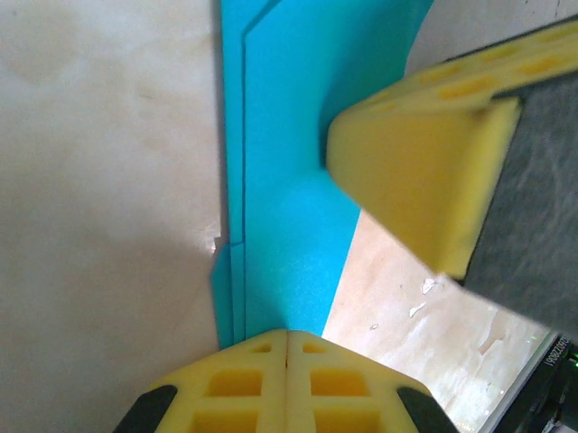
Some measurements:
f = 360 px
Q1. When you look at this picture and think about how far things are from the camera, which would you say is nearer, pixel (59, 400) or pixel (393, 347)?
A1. pixel (59, 400)

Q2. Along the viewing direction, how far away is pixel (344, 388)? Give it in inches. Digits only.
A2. 2.9

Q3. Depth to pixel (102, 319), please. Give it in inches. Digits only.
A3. 2.5

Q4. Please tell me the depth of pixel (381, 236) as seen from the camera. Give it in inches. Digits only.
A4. 4.4

